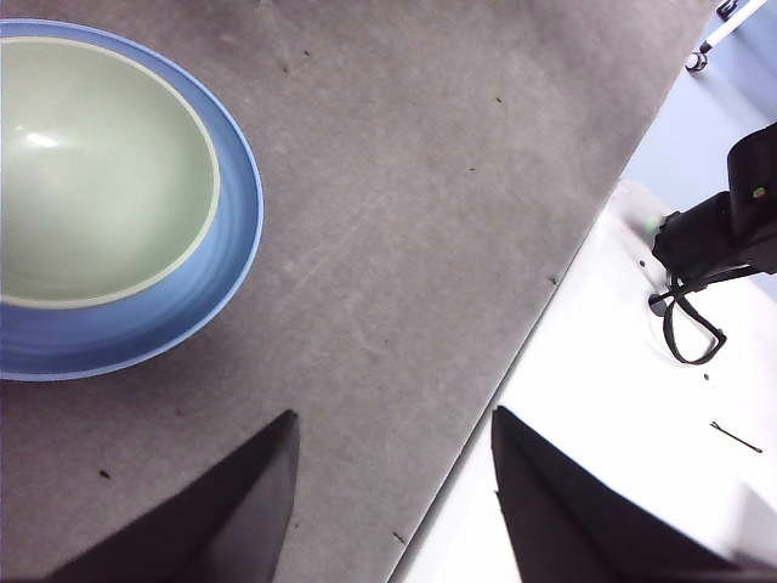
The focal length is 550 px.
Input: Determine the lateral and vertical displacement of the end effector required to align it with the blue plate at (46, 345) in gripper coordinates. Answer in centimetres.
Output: 15.2 cm left / 3.4 cm down
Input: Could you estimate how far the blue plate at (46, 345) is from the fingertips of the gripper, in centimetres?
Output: around 19.0 cm
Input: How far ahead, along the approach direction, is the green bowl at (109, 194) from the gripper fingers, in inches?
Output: around 6.9 in
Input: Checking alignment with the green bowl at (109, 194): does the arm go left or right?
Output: left
